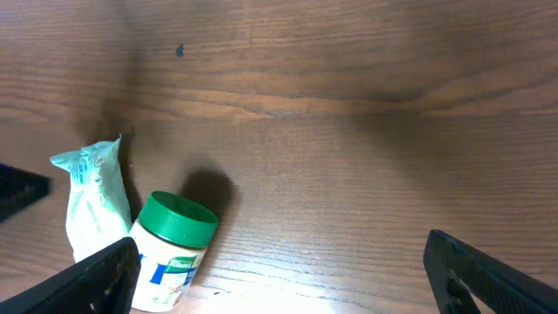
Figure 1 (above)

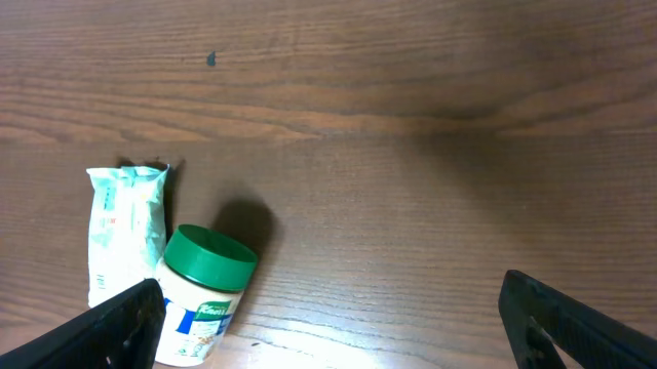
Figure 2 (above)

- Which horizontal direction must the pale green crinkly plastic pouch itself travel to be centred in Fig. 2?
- right
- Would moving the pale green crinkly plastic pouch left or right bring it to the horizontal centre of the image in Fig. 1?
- right
